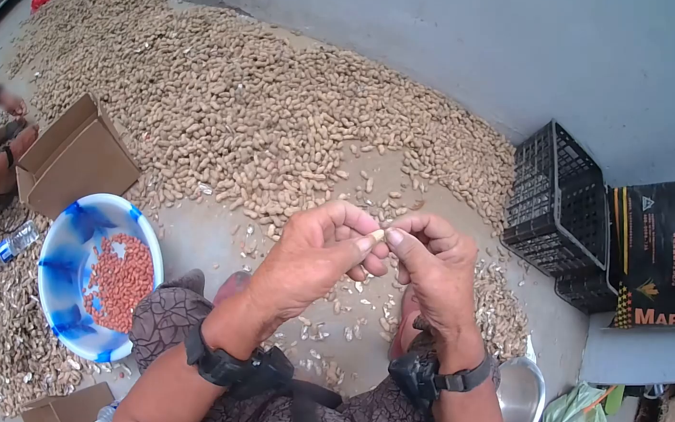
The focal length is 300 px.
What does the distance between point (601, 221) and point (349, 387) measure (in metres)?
0.957

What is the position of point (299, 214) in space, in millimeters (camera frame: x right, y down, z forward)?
(-30, 3, 233)

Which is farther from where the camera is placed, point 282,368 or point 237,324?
point 282,368

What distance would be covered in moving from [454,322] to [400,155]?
694mm

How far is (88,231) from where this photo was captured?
53.3cm

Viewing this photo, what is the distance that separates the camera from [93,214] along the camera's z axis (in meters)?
0.512

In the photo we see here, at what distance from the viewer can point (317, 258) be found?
0.696 ft

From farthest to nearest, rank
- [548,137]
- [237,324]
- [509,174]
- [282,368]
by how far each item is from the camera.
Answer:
1. [509,174]
2. [548,137]
3. [282,368]
4. [237,324]

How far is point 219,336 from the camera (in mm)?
191

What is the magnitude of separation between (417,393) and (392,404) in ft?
0.465

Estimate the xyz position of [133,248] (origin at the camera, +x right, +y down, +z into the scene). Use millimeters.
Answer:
(-494, 83, 584)

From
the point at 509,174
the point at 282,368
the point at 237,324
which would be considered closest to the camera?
the point at 237,324

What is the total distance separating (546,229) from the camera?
2.239 feet

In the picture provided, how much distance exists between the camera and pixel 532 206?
2.510 feet

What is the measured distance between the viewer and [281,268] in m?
0.205

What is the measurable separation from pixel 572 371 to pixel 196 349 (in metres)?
1.226

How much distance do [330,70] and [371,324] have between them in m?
0.749

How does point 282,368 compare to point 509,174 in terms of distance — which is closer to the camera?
point 282,368

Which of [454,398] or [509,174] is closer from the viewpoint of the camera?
[454,398]

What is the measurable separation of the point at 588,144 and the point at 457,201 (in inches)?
22.15

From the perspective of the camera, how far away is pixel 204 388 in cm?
18.9

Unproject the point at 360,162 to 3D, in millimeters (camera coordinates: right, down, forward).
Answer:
(65, -138, 827)

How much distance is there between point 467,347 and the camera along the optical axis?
0.748 ft
